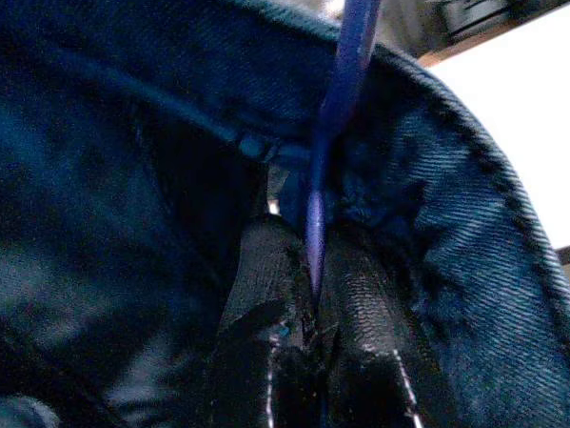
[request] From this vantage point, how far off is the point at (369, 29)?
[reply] 6.0 centimetres
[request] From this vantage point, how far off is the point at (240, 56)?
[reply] 7.4 centimetres
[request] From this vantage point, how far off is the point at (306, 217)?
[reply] 8.4 centimetres
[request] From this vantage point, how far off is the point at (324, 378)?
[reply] 6.2 centimetres
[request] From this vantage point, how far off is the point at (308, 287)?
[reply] 6.9 centimetres
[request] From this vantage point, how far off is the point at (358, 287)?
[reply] 6.5 centimetres
